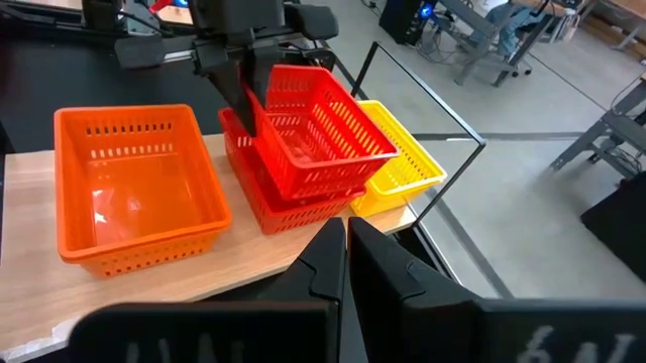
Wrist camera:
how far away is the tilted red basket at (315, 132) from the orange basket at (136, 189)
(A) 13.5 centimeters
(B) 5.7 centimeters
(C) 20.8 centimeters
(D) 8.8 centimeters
(C)

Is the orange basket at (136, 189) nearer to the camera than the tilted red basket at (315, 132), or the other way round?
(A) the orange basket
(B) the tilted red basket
(A)

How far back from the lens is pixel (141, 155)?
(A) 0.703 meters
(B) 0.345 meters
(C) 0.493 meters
(B)

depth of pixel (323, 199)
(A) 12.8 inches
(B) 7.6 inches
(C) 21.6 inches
(A)

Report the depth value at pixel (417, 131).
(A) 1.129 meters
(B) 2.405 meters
(B)

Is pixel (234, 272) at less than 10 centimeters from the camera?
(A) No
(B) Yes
(A)

